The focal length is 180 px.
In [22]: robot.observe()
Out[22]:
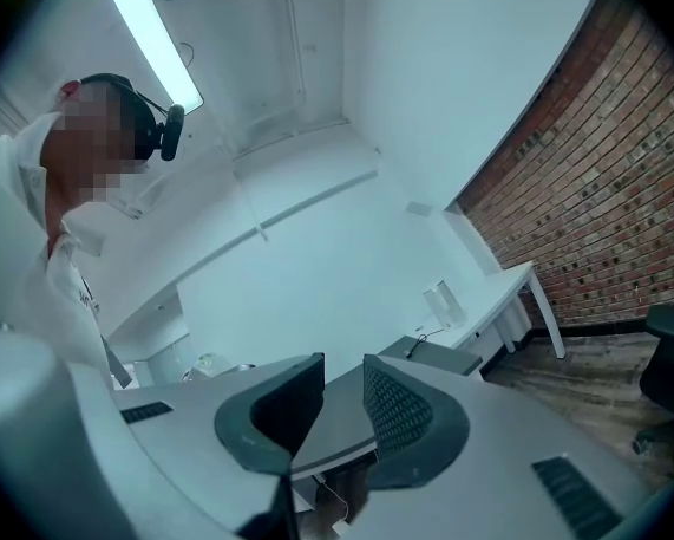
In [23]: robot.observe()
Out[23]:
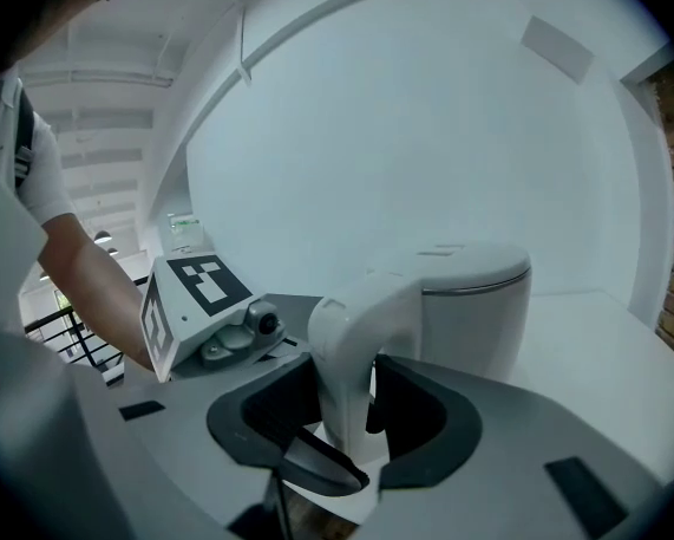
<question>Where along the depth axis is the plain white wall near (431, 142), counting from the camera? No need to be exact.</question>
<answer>0.4 m</answer>
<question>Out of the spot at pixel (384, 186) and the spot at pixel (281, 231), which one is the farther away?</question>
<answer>the spot at pixel (281, 231)</answer>
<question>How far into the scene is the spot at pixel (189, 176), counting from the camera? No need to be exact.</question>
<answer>1.2 m</answer>
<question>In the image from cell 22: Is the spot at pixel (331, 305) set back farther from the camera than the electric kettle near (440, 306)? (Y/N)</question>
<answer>Y</answer>
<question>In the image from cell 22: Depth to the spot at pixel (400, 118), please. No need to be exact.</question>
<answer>1.1 m</answer>
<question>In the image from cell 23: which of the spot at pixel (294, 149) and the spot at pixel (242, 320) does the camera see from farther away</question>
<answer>the spot at pixel (294, 149)</answer>
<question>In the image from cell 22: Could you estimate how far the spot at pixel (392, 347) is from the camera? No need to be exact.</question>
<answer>1.1 m</answer>
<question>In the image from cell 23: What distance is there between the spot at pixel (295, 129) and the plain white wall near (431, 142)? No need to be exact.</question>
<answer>0.5 m</answer>
